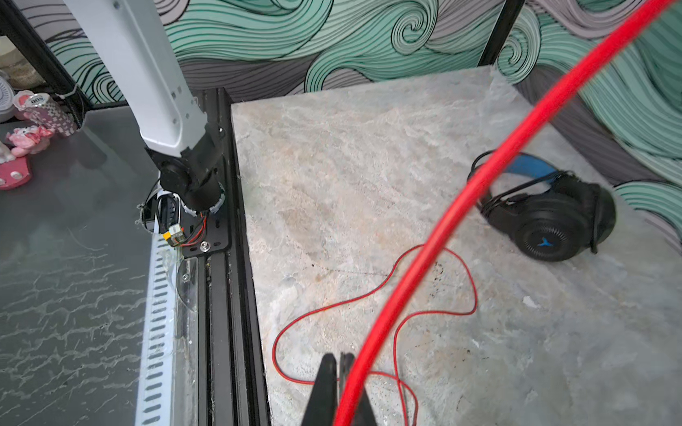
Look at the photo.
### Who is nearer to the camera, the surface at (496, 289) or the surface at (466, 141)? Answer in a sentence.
The surface at (496, 289) is closest.

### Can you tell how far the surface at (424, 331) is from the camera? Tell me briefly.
Roughly 15.5 in.

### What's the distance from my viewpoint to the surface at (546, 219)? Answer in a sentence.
It's about 15.8 in away.

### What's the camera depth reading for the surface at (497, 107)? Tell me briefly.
Estimated at 26.5 in.

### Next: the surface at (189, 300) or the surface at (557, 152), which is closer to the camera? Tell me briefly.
Should be the surface at (189, 300).

